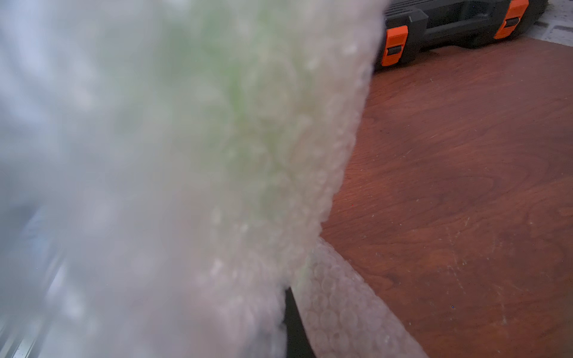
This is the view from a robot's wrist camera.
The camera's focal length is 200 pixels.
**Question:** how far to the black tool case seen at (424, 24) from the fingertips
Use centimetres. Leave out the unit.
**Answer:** 41.6

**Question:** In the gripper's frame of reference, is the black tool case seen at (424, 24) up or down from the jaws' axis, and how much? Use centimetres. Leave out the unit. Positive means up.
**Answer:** 14.6

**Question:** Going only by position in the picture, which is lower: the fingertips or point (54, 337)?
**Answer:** point (54, 337)

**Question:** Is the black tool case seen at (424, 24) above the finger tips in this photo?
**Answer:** yes

